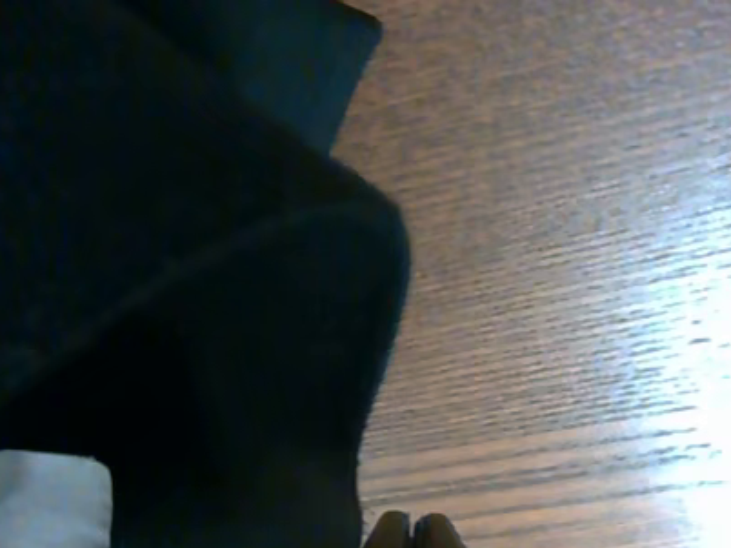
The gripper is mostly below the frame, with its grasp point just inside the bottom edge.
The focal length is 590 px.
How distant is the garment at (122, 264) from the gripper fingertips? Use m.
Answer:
0.060
